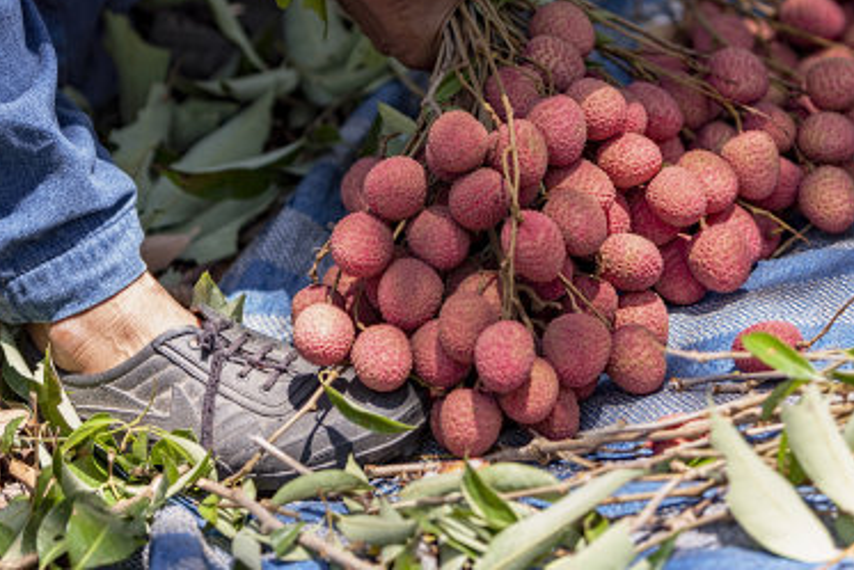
grip width for the gray sneaker = 0.10 m.
